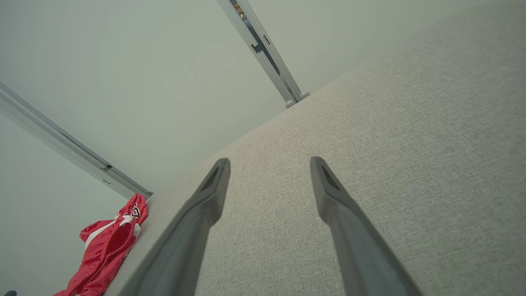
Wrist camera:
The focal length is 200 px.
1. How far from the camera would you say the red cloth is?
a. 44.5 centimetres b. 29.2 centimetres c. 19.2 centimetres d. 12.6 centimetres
a
